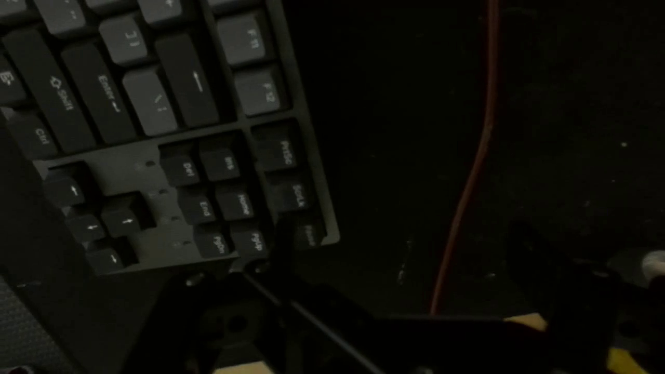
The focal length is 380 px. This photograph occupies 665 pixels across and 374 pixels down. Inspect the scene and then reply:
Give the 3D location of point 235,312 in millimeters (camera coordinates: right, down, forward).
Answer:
(-29, 36, 112)

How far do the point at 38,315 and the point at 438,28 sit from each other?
274 millimetres

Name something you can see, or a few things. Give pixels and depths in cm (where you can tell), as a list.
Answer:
- black desk mat [374,130]: 17.3 cm
- red cable [476,172]

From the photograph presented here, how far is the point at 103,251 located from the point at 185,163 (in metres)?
0.07

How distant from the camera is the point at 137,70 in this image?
13.7 cm

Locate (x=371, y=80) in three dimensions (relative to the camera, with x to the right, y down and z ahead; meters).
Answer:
(0.016, -0.046, 0.163)

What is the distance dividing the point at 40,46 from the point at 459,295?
0.22 m

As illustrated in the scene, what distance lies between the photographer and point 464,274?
8.26 inches

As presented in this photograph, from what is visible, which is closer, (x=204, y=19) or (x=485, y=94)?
(x=204, y=19)

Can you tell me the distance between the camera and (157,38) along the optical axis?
0.13m

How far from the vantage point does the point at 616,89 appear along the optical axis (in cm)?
16.5

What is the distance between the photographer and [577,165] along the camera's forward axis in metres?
0.18

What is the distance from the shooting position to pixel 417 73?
16.1 centimetres

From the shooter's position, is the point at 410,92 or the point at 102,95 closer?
the point at 102,95

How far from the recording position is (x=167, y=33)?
0.13 m

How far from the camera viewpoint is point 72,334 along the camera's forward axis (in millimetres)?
239

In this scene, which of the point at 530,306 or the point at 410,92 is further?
the point at 530,306

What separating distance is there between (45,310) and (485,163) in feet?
0.87
